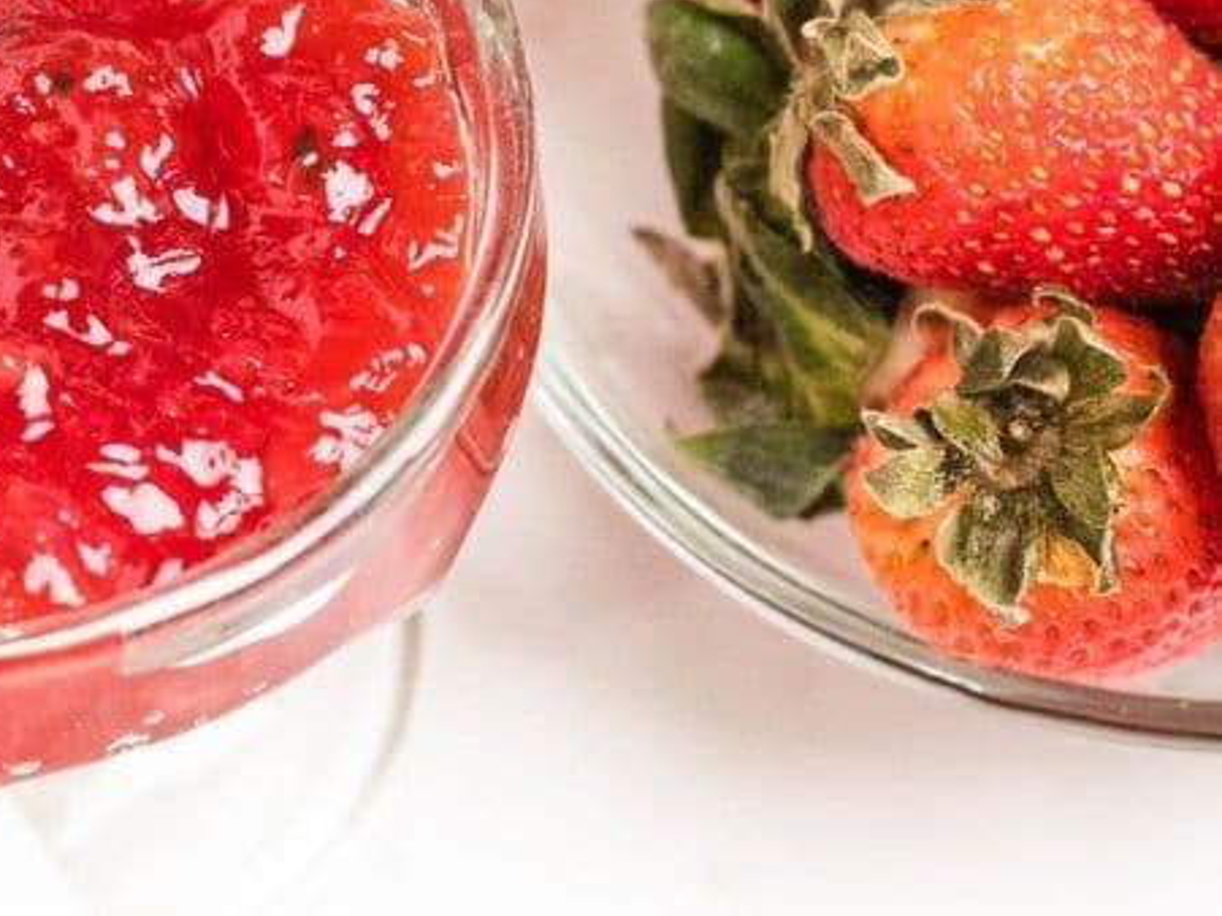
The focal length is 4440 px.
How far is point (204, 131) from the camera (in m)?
0.361
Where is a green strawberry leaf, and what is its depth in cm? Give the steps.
Position in the image: (1017, 448)
Edge pixels: (960, 581), (1082, 304)
Apparent size = sqrt((1082 - 960)^2 + (581 - 304)^2) = 303 px
Physical size: about 2.5 cm
Depth = focal length * physical size / apparent size = 4440 * 2.5 / 303 = 36.6 cm
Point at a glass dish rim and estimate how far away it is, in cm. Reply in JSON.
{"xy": [74, 624], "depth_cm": 33.4}
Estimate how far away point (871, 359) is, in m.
0.394
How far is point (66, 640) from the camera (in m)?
0.335
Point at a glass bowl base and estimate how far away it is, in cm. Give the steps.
Position in the image: (234, 789)
Edge pixels: (66, 876), (413, 697)
Apparent size = sqrt((413 - 66)^2 + (876 - 697)^2) = 390 px
Physical size: about 3.7 cm
Depth = focal length * physical size / apparent size = 4440 * 3.7 / 390 = 42.1 cm
